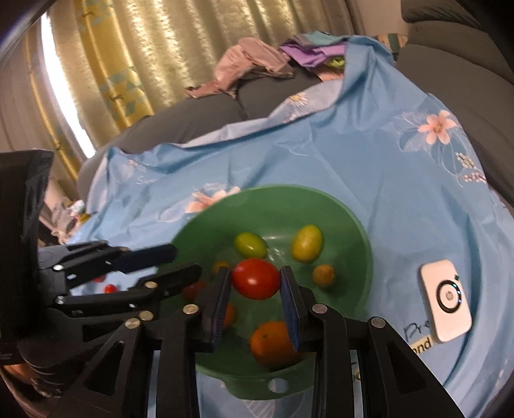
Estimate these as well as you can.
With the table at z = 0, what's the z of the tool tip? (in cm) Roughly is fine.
The tips are 9 centimeters up.

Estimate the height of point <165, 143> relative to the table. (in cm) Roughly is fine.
It's 8 centimeters up.

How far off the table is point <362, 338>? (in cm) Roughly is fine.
Its height is 12 centimeters.

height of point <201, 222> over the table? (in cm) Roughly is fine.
It's 6 centimeters up.

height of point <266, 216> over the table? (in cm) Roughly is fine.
Its height is 4 centimeters.

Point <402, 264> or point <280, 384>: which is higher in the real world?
Point <280, 384> is higher.

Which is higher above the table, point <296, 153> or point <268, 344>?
It's point <268, 344>.

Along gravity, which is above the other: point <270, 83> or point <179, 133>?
It's point <270, 83>.

